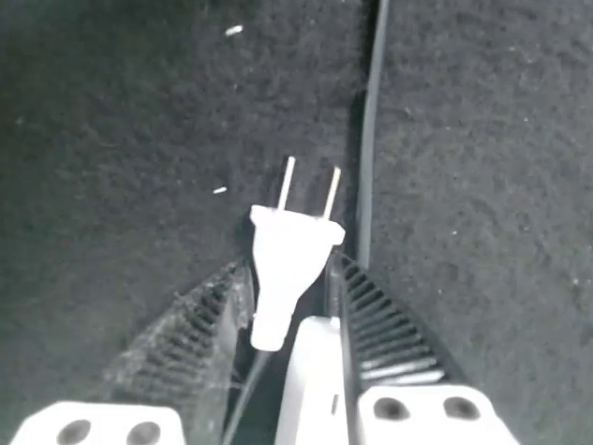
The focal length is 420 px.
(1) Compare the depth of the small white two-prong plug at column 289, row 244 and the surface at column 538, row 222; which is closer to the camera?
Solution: the small white two-prong plug at column 289, row 244
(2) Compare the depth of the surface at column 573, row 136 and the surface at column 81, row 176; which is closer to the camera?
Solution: the surface at column 81, row 176
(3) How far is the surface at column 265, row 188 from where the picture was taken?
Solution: approx. 11.4cm
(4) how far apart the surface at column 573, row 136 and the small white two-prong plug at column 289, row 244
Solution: approx. 9.4cm
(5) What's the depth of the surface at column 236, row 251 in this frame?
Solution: approx. 11.6cm
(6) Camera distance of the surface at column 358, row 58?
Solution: approx. 11.0cm
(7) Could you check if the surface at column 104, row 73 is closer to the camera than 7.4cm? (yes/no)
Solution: no
